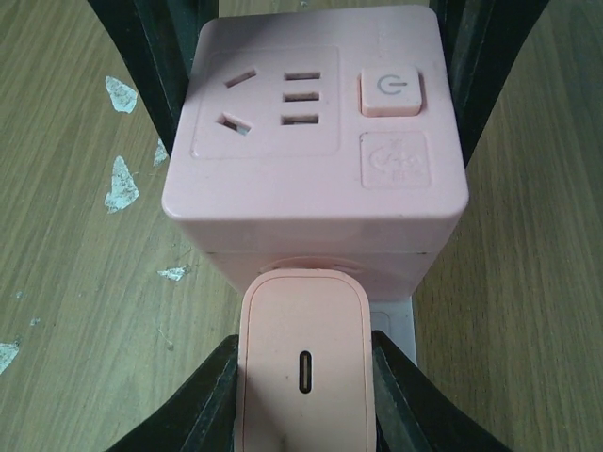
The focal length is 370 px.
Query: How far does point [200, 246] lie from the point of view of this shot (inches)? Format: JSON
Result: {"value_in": 3.2}
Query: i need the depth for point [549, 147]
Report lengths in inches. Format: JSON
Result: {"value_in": 6.7}
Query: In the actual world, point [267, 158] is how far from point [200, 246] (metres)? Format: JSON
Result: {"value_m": 0.025}
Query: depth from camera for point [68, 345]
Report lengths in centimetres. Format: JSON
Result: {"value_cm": 16.0}
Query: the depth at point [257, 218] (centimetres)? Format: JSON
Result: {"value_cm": 6.9}
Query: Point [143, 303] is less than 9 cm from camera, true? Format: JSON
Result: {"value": false}
